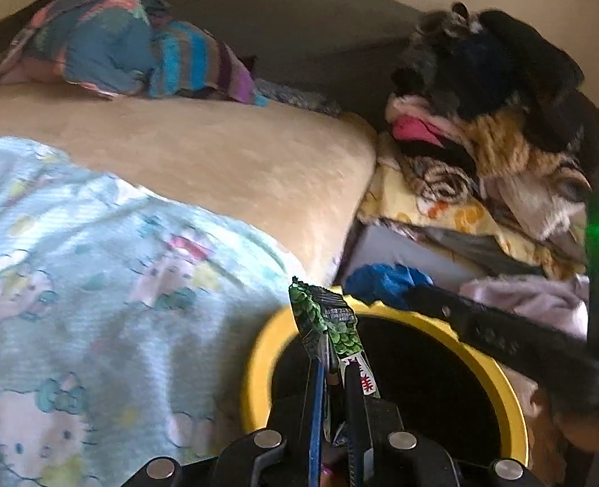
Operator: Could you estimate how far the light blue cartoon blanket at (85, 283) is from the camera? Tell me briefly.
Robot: 28.1 cm, roughly.
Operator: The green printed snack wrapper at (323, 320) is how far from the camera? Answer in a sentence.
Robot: It's roughly 13.1 cm from the lens.
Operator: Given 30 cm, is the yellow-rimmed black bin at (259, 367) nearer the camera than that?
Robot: Yes
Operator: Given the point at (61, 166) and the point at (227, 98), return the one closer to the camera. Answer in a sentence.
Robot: The point at (61, 166) sits closer.
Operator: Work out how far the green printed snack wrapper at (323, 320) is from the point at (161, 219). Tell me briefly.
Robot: Just about 29.1 cm.
